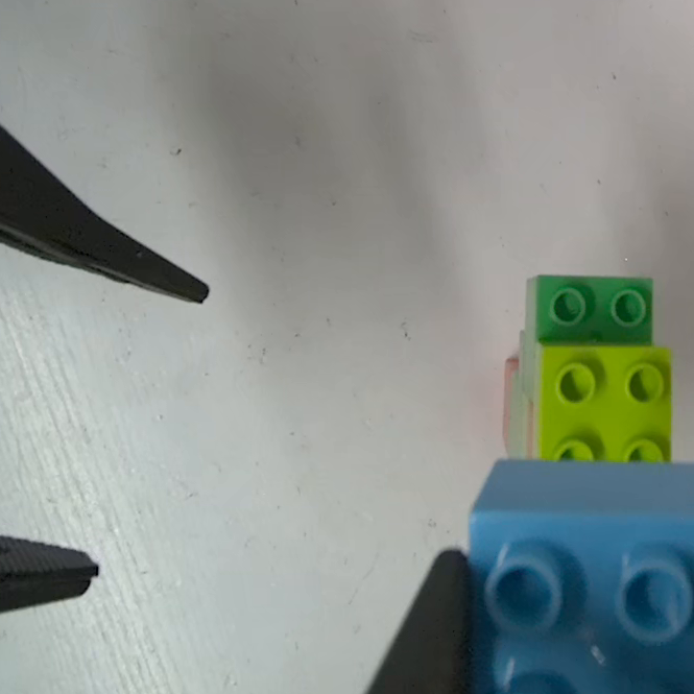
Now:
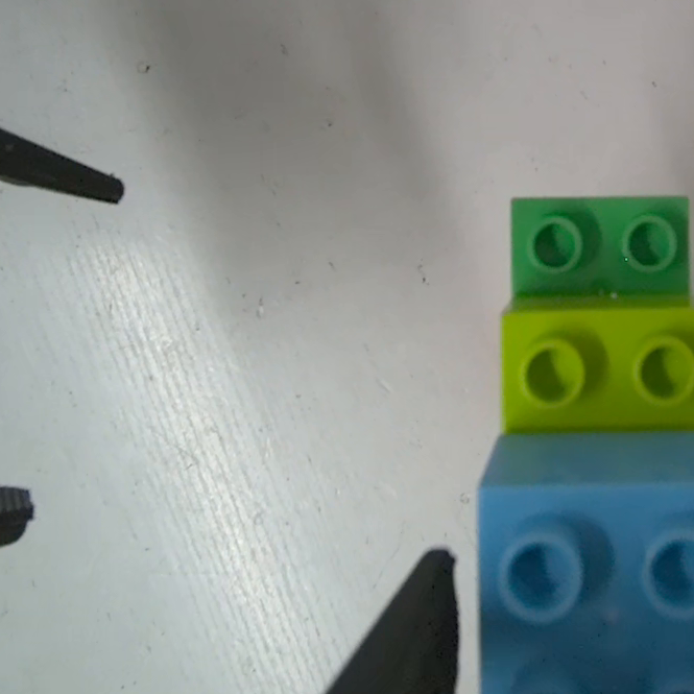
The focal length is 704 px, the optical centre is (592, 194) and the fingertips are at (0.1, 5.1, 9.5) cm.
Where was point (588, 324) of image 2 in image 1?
[596, 354]
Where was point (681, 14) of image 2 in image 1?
[621, 128]
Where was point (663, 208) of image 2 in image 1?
[637, 285]
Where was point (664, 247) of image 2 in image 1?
[637, 310]
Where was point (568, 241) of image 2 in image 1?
[575, 304]
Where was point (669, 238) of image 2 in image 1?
[641, 304]
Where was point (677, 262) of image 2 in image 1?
[646, 320]
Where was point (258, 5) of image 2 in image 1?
[279, 104]
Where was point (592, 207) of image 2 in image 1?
[591, 282]
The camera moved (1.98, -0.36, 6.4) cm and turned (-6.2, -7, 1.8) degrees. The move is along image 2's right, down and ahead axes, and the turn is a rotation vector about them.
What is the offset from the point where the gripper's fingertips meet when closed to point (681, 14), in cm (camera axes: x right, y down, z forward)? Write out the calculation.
Match in image 1: (621, 128)
Lens distortion: small, but non-square pixels can throw off triangulation
Estimated depth ≈ 26.4 cm
Right of the camera ≈ 3.4 cm
Down from the camera ≈ -6.3 cm
Offset = (right, down, depth) - fingertips = (3.4, -6.3, 26.4) - (0.1, 5.1, 9.5) = (3.3, -11.4, 16.9) cm
Between the fingers? no
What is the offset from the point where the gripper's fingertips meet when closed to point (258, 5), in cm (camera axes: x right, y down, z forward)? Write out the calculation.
Match in image 1: (279, 104)
Lens distortion: small
With the camera's turn undone = (279, 104) rotated by (6.2, 7, -1.8) degrees = (369, 39)
Disparity in x = 369 - 258 = 111 px
Pixels from centre = 369 - 592 = -223 px
Depth = (focal length * move right - pixels from centre * move ahead) / disparity = (704 * 1.98 - (-223) * 6.4) / 111 = (1393.92 - (-1427.2)) / 111 = 2821.12 / 111 = 25.4 cm
Right of the camera ≈ -12.1 cm
Down from the camera ≈ -6.4 cm
Offset = (right, down, depth) - fingertips = (-12.1, -6.4, 25.4) - (0.1, 5.1, 9.5) = (-12.2, -11.5, 15.9) cm
Between the fingers? no
